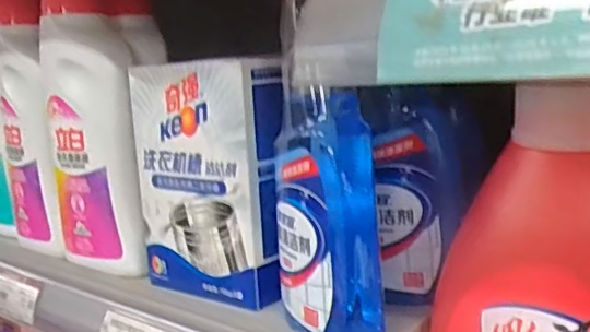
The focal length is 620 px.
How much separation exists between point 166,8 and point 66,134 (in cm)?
13.9

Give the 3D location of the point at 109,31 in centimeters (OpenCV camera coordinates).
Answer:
(-15.0, -10.9, 50.5)

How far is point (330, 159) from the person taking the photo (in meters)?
0.34

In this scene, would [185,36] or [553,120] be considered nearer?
[553,120]

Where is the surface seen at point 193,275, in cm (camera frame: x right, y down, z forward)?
(-7.3, 7.9, 45.0)

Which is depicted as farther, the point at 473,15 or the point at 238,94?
the point at 238,94

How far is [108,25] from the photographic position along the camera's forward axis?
0.51m

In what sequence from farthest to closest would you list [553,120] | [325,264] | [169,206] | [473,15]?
[169,206] > [325,264] > [553,120] > [473,15]

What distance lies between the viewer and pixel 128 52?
495 mm

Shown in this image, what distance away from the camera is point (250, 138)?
401mm

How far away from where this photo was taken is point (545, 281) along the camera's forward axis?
11.87 inches

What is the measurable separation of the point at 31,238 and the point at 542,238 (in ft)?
1.52

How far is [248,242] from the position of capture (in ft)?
1.35

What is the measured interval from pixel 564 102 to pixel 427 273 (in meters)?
0.14

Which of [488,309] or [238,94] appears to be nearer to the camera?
[488,309]

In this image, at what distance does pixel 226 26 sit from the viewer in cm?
57.2

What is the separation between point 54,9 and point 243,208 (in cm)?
23.7

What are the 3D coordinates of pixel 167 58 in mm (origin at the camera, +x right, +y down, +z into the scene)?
(-107, -90, 524)

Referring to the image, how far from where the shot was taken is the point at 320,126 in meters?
0.34

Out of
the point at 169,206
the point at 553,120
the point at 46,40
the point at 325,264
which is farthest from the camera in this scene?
the point at 46,40

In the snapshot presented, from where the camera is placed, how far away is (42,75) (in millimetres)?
538

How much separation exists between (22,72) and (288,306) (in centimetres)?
33.0

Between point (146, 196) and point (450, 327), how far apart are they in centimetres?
24.0
